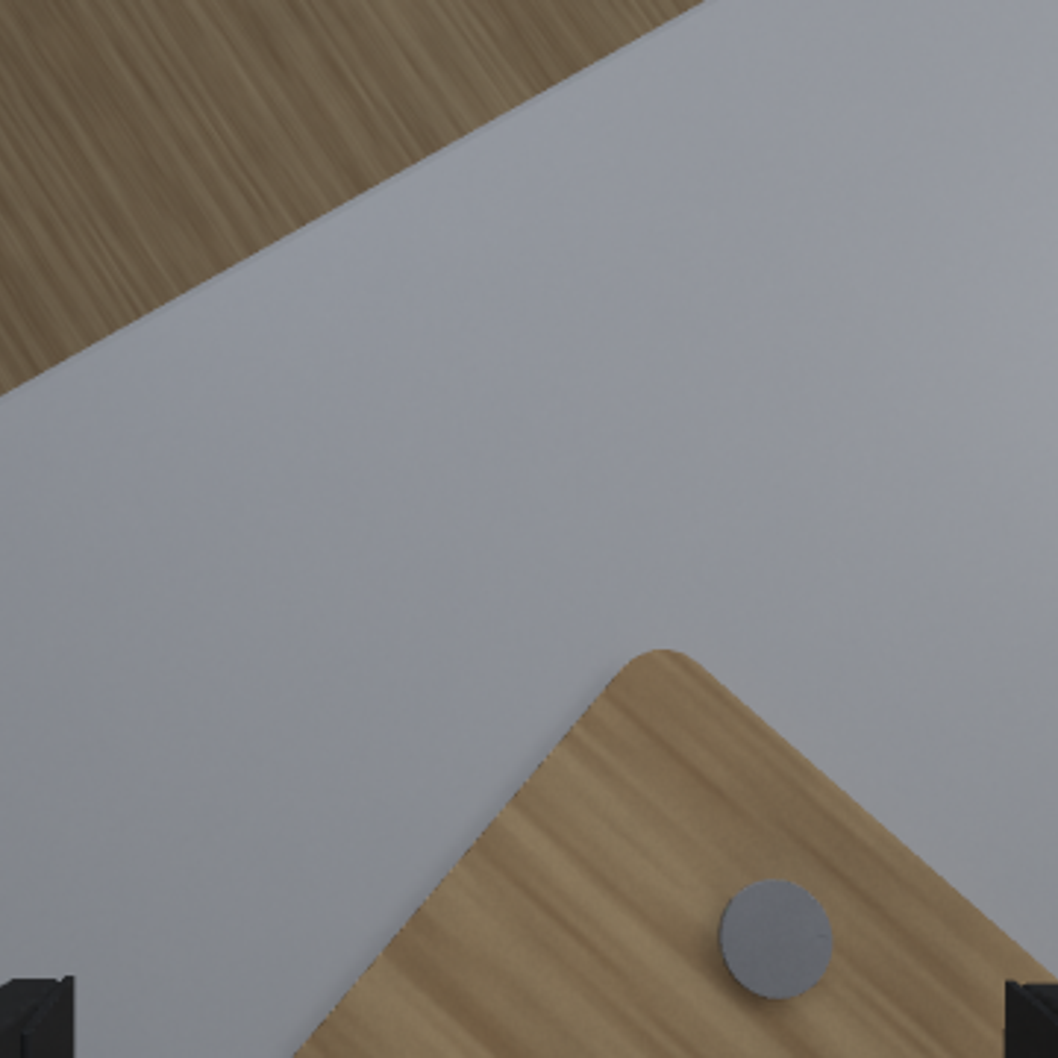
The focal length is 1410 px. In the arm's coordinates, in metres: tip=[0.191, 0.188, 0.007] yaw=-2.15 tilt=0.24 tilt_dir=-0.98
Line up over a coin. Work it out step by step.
Coin: pixel (774, 938)
Spot straight below the gripper: (466, 969)
Error right in the picture ~ 0.047 m
Error up in the picture ~ 0.005 m
Picture right, in the arm's axes = (cos(yaw), sin(yaw)) = (cos(-2.15), sin(-2.15)) = (-0.547, -0.837)
Picture up, in the arm's axes = (-sin(yaw), cos(yaw)) = (0.837, -0.547)
Move = error right * picture right + error up * picture up = 0.047 * (-0.547, -0.837) + 0.005 * (0.837, -0.547) = (-0.022, -0.042) m
Target = tip + move = (0.191, 0.188) + (-0.022, -0.042) = (0.169, 0.146) m
Length of the move = sqrt((-0.022)**2 + (-0.042)**2) = 0.047 m
Lined up already (within 0.02 m)? 0.047 >= 0.02, so no
